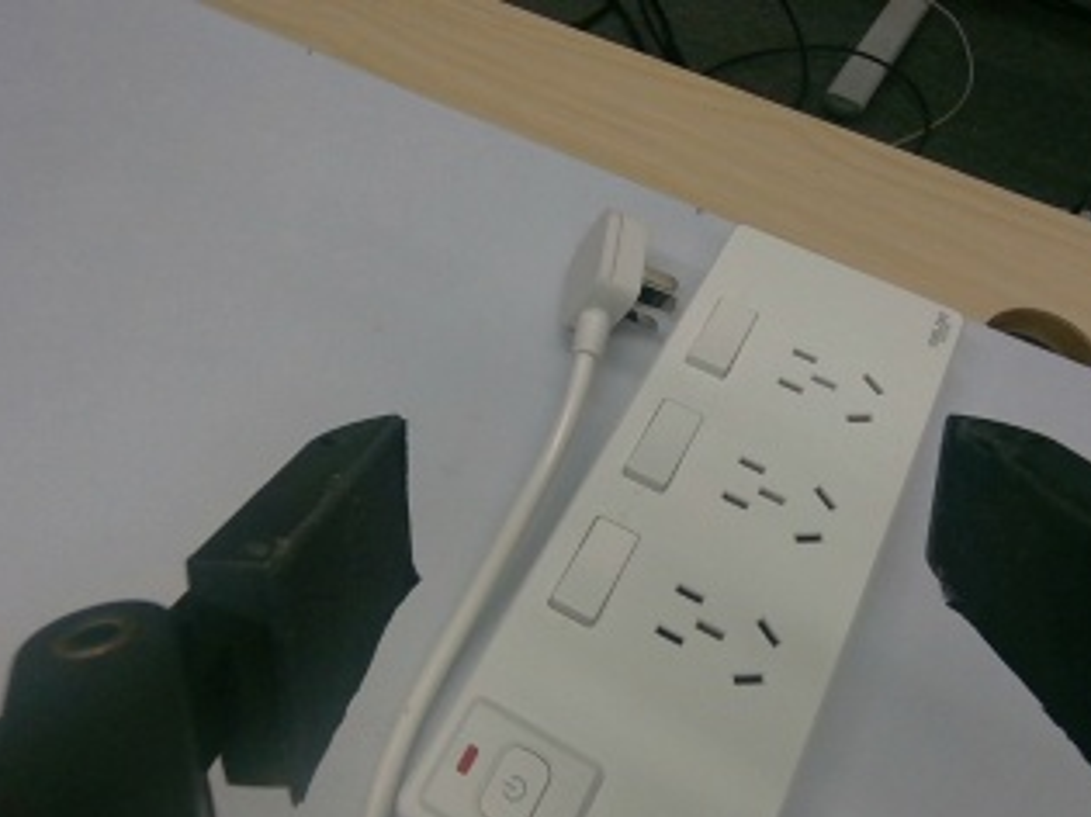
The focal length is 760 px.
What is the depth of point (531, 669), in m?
0.199
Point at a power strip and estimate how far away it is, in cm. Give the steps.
Pixel: (625, 725)
Edge pixels: (562, 521), (843, 639)
Span in the image = sqrt((843 - 562)**2 + (639 - 521)**2) = 305 px
True span ~ 8.4 cm
Depth = focal length * true span / span in the image = 760 * 8.4 / 305 = 20.9 cm
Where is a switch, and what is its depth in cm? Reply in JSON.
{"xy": [666, 441], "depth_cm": 23.0}
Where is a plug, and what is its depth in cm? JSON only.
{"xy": [614, 292], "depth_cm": 25.0}
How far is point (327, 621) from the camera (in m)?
0.073
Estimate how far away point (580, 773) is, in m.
0.187
